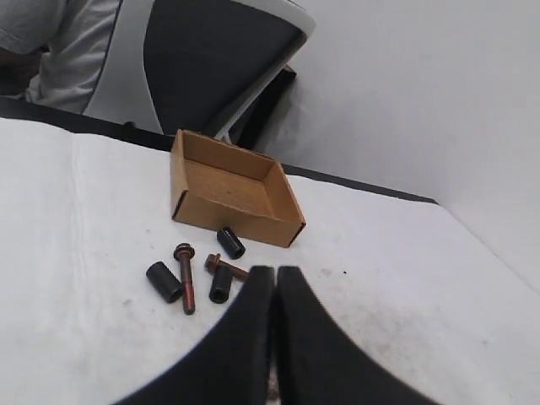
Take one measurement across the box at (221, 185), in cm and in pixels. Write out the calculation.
Real size ≈ 15.9 cm
Edges: (172, 173), (297, 204)
Apparent size = √((297 - 172)² + (204 - 173)²) = 129 px
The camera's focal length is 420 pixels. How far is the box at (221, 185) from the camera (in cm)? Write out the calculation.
Depth = focal length · real size / apparent size = 420 · 15.9 / 129 = 51.8 cm
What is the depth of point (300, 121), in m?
1.421
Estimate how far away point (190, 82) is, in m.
0.777
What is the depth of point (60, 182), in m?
0.422
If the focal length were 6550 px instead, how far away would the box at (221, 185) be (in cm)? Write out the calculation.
Depth = focal length · real size / apparent size = 6550 · 15.9 / 129 = 807.3 cm
